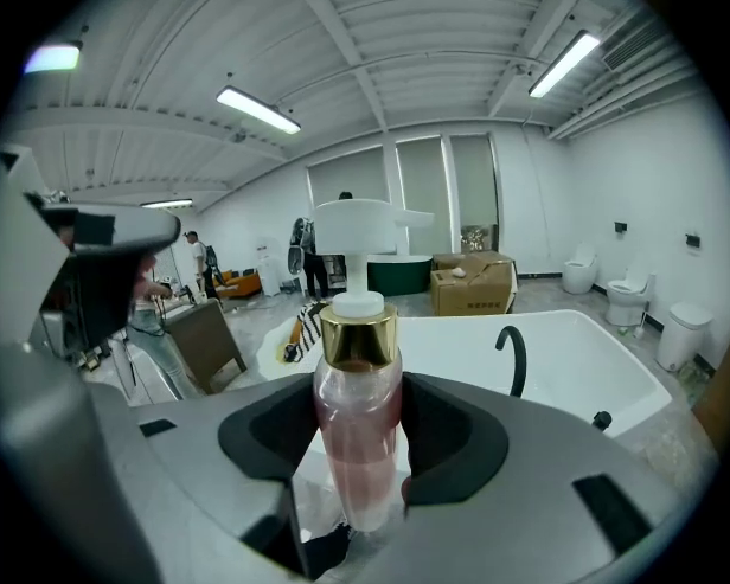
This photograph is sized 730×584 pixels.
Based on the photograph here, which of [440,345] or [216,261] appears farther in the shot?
[216,261]

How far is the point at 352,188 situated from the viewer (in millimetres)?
3012

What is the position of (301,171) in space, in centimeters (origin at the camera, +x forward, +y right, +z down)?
(302.5, -125.4, -239.0)

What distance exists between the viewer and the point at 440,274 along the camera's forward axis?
6.516 feet

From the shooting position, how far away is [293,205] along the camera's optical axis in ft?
10.849

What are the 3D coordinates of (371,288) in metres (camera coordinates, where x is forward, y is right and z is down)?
(2.715, 0.099, -0.054)

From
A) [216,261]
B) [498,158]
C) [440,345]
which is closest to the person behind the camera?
[440,345]

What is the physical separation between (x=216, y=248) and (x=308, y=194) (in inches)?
136.24

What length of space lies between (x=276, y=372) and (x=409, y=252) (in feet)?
9.016

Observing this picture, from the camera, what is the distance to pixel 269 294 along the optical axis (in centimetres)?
377.9

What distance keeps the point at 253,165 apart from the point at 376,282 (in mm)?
3485

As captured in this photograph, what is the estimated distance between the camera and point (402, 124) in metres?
2.117

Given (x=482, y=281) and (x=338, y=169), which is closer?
(x=482, y=281)

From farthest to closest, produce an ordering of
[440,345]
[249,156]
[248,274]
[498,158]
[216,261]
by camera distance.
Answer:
[248,274]
[216,261]
[249,156]
[498,158]
[440,345]

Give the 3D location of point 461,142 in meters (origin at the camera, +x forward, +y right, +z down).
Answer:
(2.200, 1.587, -2.443)

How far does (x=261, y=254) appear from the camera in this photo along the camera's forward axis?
3.570 metres

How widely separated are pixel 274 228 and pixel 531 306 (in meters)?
4.761

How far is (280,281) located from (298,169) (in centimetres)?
246.5

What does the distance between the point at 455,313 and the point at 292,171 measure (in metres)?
3.837

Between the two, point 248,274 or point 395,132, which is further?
point 248,274

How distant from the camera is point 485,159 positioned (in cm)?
218.4

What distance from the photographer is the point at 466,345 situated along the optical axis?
76.3 centimetres

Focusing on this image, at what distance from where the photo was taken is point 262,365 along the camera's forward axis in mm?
1256
